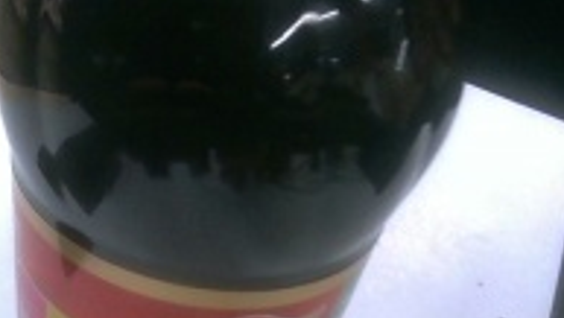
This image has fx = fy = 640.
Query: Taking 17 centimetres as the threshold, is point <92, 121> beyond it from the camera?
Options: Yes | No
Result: No
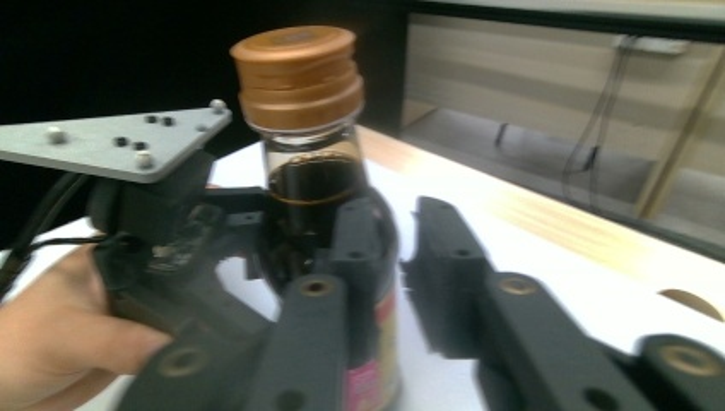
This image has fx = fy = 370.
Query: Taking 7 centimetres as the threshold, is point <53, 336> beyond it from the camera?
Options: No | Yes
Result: Yes
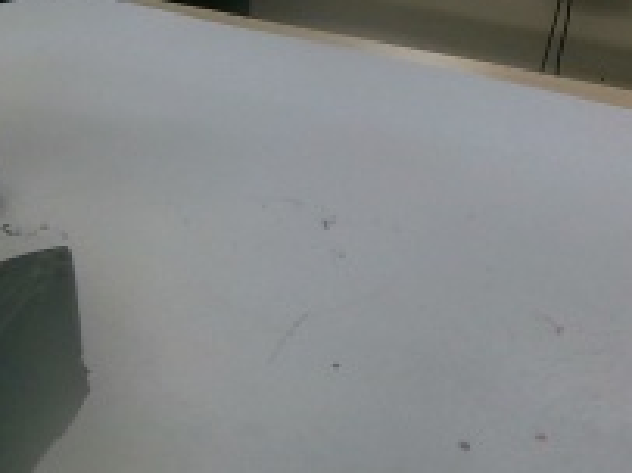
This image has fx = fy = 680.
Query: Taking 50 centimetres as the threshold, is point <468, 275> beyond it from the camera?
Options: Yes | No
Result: No
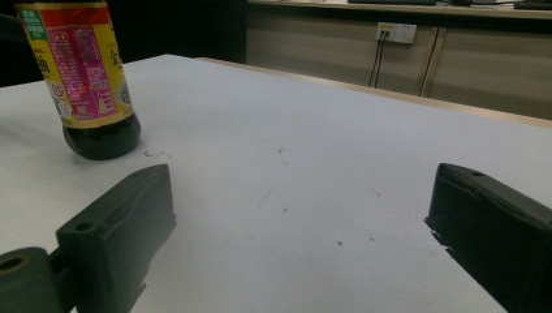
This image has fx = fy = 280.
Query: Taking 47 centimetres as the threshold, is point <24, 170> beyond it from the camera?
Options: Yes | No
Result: No
